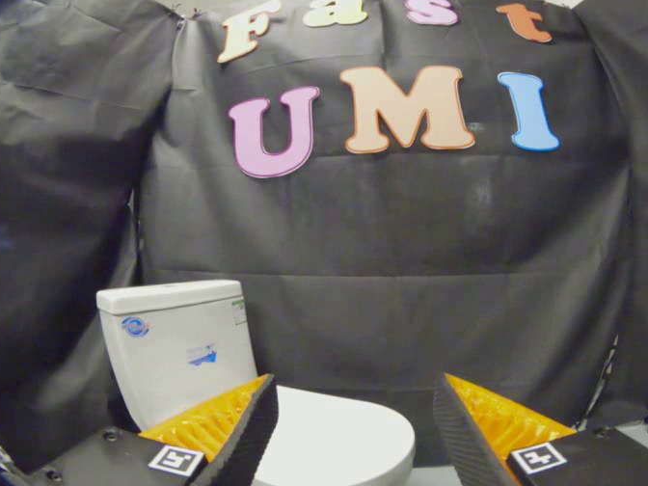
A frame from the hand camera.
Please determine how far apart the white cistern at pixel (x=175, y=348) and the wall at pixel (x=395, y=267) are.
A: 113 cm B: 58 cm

B: 58 cm

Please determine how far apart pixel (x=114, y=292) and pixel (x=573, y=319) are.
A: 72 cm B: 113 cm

B: 113 cm

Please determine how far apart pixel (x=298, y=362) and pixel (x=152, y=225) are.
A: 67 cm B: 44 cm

A: 67 cm

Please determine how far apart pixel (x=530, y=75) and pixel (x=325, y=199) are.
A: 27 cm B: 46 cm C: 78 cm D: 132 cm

C: 78 cm

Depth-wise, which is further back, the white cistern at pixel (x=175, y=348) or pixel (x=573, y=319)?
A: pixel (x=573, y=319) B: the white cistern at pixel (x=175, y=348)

A: pixel (x=573, y=319)

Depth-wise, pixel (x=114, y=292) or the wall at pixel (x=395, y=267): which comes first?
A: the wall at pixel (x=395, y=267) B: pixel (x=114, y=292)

B: pixel (x=114, y=292)

